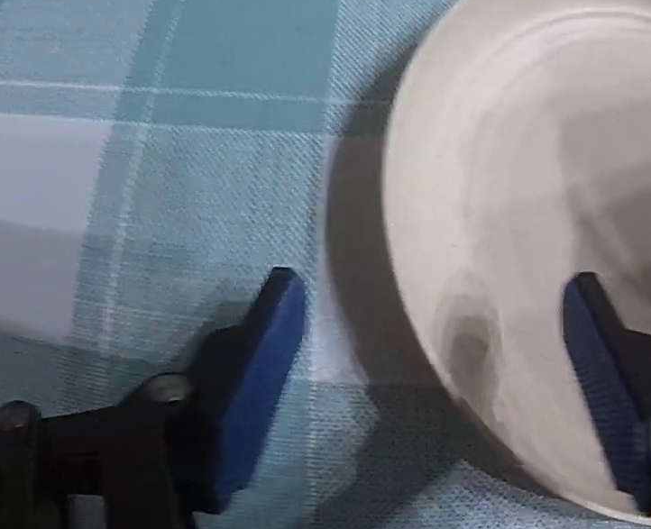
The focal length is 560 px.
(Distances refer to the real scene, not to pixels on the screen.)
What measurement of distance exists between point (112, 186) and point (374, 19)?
0.129 m

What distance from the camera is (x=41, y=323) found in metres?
0.187

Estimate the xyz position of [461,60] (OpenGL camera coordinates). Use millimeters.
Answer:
(48, 72, -182)

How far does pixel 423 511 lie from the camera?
0.168 metres

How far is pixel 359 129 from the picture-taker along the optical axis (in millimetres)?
205

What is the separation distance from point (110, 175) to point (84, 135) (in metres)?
0.023

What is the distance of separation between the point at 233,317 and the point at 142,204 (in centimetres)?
5.5

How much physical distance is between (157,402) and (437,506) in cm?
11.9

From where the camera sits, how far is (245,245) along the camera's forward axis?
0.636 ft

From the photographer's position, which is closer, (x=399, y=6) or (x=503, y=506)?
(x=503, y=506)

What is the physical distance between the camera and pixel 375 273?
19.0cm

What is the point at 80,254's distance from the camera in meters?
0.194

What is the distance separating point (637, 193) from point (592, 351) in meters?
0.124

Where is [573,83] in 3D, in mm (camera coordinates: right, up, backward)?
(100, 71, -197)

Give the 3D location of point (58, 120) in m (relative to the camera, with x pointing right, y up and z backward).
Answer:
(-0.115, 0.053, -0.209)

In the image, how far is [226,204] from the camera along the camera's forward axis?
0.198 meters

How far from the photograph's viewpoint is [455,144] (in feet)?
0.607

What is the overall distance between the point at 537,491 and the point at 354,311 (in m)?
0.088

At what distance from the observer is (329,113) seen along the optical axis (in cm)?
20.7

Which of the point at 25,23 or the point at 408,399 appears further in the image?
the point at 25,23
